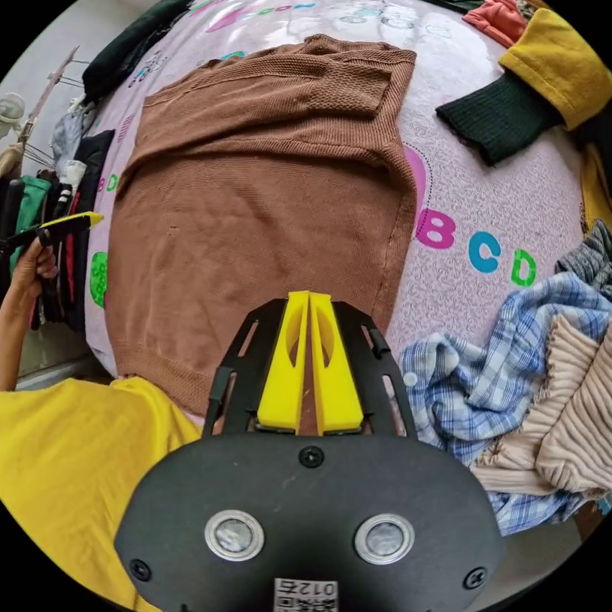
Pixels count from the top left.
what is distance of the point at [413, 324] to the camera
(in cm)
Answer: 23.3
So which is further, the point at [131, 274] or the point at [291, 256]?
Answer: point at [131, 274]
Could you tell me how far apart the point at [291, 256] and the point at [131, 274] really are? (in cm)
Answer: 34.1
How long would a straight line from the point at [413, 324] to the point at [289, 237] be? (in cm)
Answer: 18.4
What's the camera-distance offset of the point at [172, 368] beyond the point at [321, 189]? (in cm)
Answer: 9.6
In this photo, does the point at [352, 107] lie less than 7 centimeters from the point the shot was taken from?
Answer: no
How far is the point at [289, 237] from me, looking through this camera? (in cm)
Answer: 24.6
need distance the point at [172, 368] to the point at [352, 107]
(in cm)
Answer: 48.7
